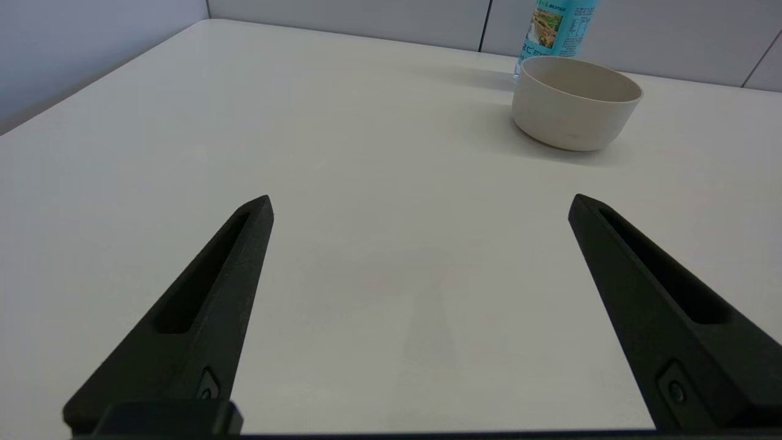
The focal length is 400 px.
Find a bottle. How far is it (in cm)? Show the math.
Location: (555, 31)
Edges: (529, 28), (579, 48)
Size in the image = sqrt((579 - 529)**2 + (48 - 28)**2) = 54 px
Actual size ~ 6.1 cm
Distance from the camera = focal length * actual size / size in the image = 400 * 6.1 / 54 = 45.2 cm
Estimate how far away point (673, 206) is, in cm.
32.5
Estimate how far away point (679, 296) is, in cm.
8.5
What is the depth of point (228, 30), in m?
0.548
